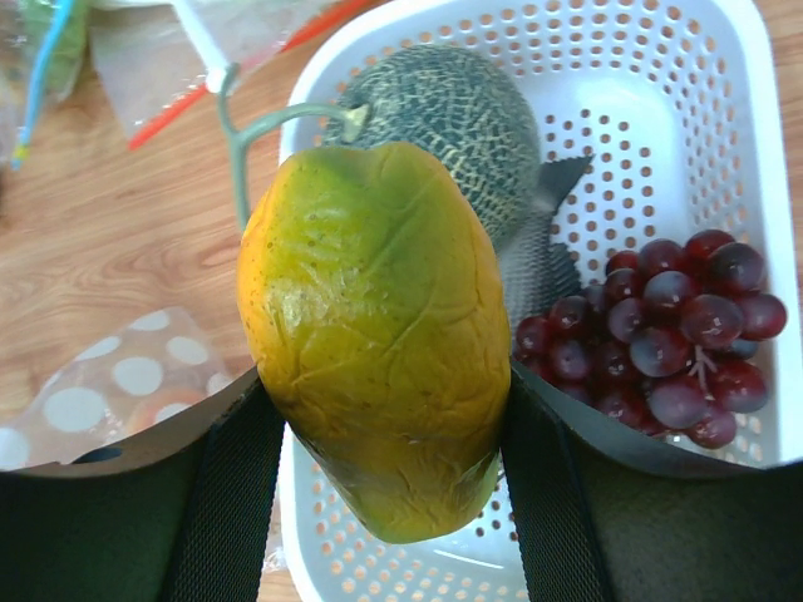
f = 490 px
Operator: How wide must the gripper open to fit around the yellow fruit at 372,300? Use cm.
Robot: Approximately 5.5 centimetres.
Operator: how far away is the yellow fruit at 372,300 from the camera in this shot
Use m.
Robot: Its depth is about 0.091 metres.
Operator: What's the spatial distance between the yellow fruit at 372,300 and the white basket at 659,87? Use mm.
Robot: Around 266 millimetres, point to point.
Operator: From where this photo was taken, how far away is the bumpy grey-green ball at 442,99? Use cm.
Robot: 21.4 centimetres from the camera.
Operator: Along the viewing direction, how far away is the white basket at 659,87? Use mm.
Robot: Maybe 272 millimetres.
